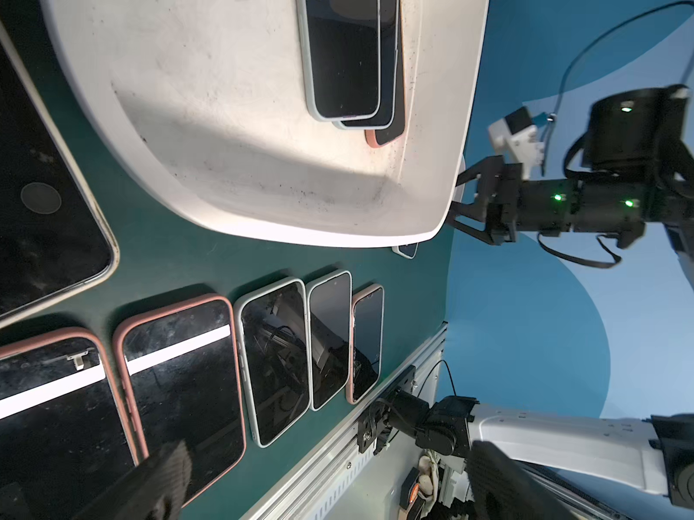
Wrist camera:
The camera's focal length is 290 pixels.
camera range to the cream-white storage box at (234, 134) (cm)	19.8
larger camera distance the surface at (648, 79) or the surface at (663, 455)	surface at (648, 79)
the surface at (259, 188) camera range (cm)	22.2
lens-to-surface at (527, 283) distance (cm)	65.6
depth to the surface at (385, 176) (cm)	36.3
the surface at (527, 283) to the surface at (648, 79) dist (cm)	35.8
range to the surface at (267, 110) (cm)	21.7
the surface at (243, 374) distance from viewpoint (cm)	23.2
